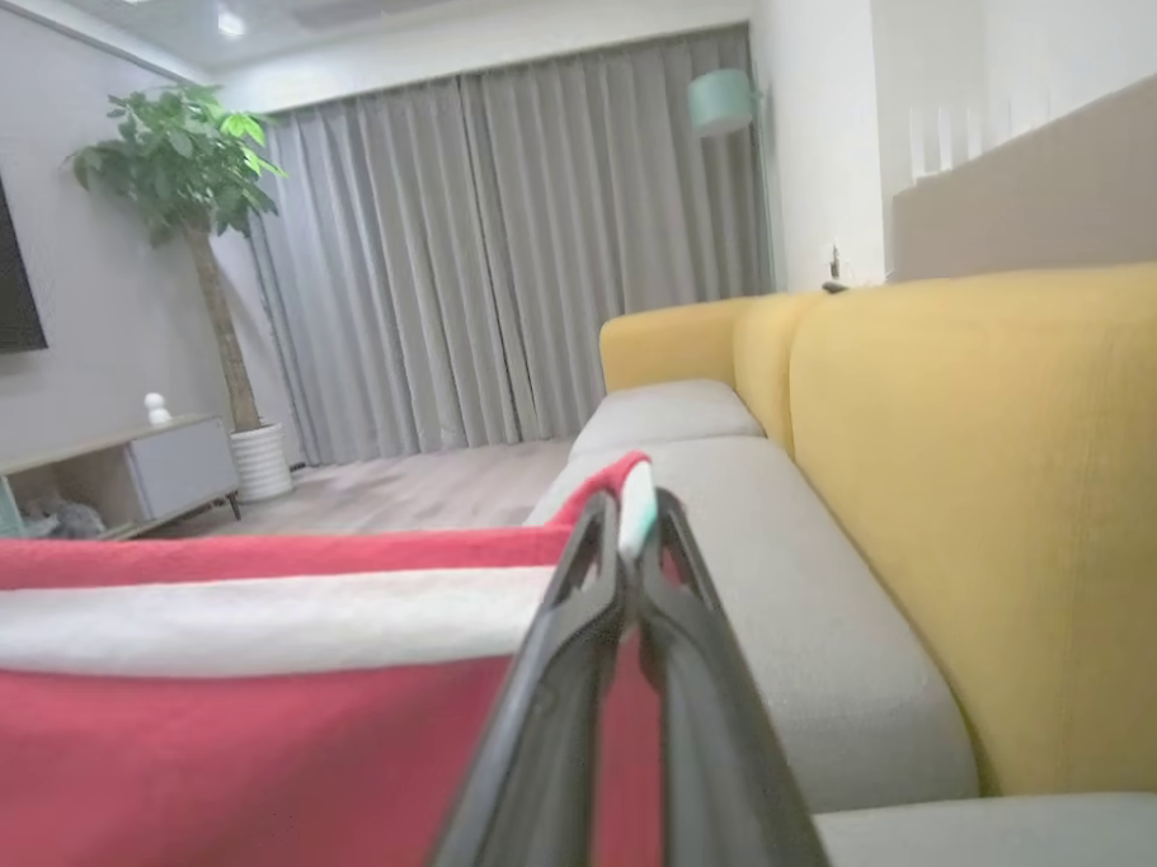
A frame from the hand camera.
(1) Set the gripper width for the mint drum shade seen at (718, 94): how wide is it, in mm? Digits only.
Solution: 284
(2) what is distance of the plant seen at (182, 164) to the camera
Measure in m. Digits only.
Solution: 2.657
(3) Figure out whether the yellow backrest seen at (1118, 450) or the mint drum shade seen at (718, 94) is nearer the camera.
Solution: yellow backrest
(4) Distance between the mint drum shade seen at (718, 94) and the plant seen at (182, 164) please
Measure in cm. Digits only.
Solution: 236.1
